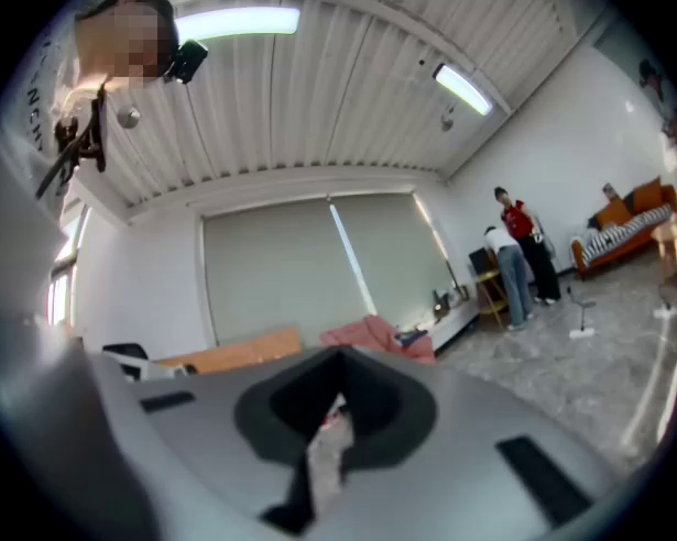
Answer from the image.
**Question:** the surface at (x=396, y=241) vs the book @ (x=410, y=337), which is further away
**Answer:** I think the surface at (x=396, y=241).

